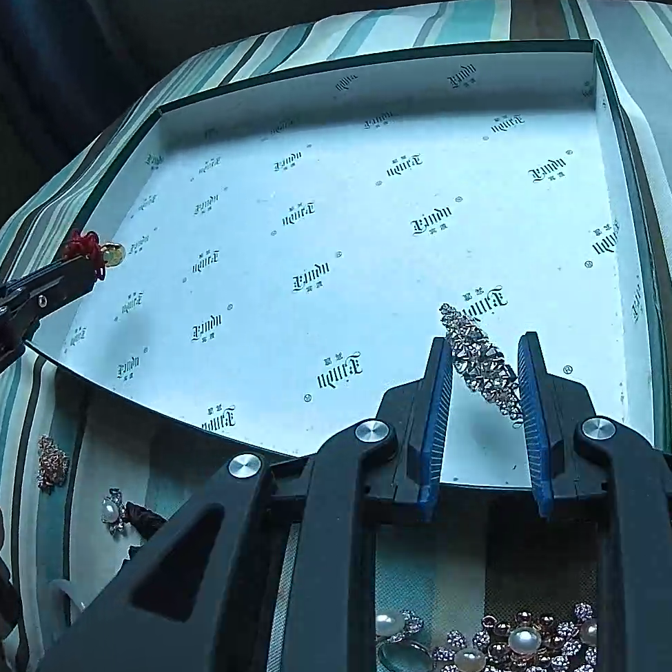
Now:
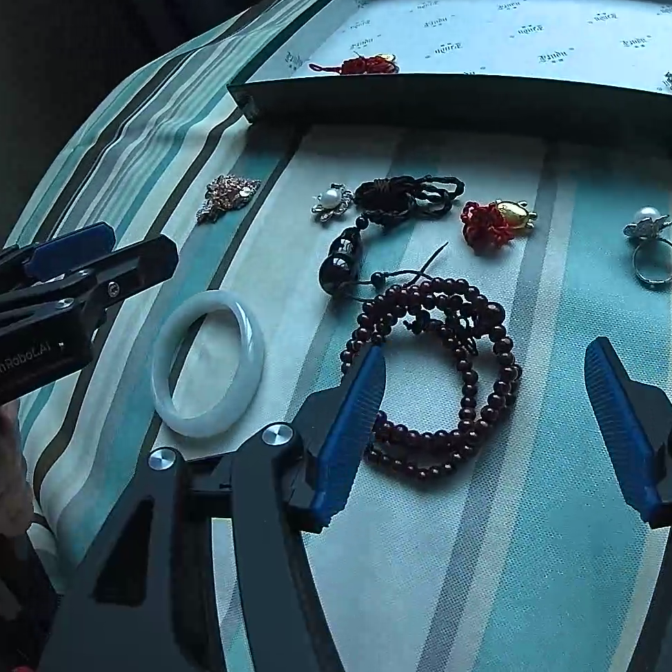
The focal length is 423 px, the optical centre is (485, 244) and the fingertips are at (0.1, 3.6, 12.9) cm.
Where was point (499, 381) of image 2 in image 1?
out of view
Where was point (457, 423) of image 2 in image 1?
out of view
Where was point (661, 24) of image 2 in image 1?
[486, 162]
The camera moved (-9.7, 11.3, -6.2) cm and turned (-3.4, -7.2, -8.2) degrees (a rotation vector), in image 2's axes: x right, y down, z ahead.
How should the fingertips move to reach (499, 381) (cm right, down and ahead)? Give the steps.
Match in image 1: out of view, so can't triangulate
Depth by eye: about 12.9 cm
Right of the camera = (x - centre x) * depth / focal length = (499 - 485) * 12.9 / 423 = 0.4 cm
Down from the camera = (y - centre y) * depth / focal length = (381 - 244) * 12.9 / 423 = 4.2 cm
Offset = (right, down, depth) - fingertips = (0.4, 4.2, 12.9) - (0.1, 3.6, 12.9) = (0.3, 0.6, 0.0) cm
Between the fingers? yes
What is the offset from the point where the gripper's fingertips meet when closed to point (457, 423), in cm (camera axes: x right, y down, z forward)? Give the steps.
Match in image 1: out of view, so can't triangulate
Depth by eye: about 12.5 cm
Right of the camera: about -0.9 cm
Down from the camera: about 5.7 cm
Offset = (right, down, depth) - fingertips = (-0.9, 5.7, 12.5) - (0.1, 3.6, 12.9) = (-1.0, 2.1, -0.4) cm
Between the fingers? no
